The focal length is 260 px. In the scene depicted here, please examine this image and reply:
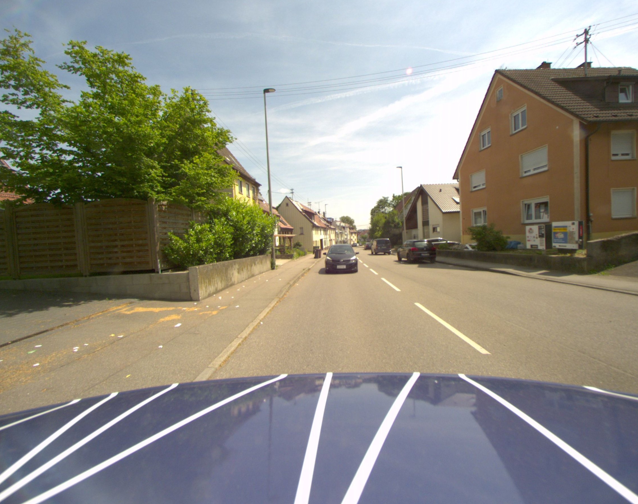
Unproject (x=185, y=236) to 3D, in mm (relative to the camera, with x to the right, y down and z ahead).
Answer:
(-4210, -492, 8400)

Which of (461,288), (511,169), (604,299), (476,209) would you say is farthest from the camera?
(476,209)

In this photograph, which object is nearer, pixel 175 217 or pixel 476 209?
pixel 175 217

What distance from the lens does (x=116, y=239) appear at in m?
6.95

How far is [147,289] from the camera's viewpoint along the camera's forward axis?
6.87m

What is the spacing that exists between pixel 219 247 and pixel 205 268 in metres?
0.93

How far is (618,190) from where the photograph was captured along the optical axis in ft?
38.3

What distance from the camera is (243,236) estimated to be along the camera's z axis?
10.1 metres

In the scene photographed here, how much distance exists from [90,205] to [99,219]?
4.81ft

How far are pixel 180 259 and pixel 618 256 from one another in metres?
14.5

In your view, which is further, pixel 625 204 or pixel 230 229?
pixel 625 204

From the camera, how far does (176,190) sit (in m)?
8.51

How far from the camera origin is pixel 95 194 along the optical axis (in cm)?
729

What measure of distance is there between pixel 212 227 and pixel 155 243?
265 centimetres

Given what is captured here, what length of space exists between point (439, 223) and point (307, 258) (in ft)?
50.6

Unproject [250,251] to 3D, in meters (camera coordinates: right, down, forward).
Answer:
(-3.00, -0.06, 11.59)

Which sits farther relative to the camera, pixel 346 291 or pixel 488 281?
pixel 488 281

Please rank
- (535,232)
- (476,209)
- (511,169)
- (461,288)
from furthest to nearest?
(476,209), (511,169), (535,232), (461,288)

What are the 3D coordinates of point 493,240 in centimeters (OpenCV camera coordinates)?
(1023, -67, 1455)

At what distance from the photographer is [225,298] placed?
309 inches

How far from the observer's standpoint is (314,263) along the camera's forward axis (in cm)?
1990

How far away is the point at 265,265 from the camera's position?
13.2 meters

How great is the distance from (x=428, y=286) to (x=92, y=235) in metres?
10.3
